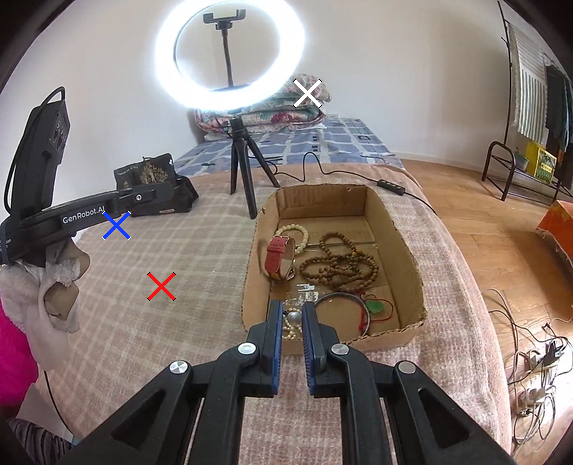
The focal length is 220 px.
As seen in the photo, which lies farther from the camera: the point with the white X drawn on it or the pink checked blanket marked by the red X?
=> The point with the white X drawn on it
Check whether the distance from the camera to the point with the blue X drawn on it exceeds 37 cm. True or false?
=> True
